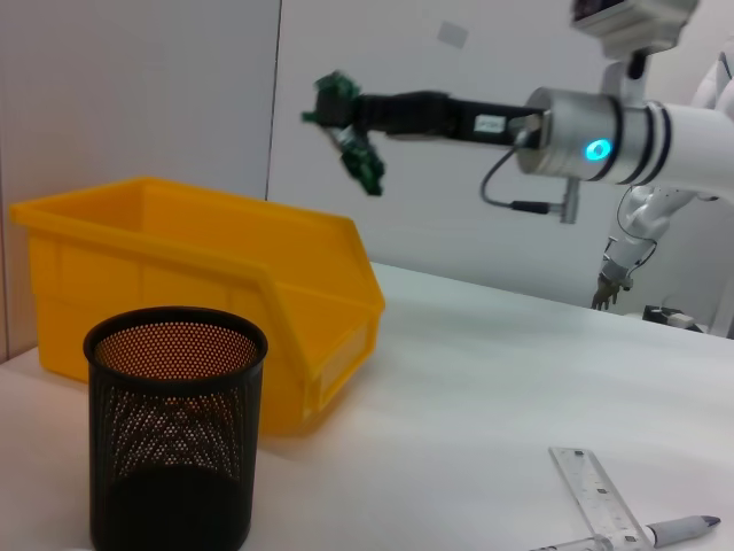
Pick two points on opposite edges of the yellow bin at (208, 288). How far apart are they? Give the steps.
Real size ≈ 23.9 cm
Edge pixels: (30, 271), (375, 341)
Size in pixels = √((375 − 30)² + (341 − 271)²) = 352 px
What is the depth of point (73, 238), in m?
0.436
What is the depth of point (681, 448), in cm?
49.6
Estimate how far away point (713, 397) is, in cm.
58.2
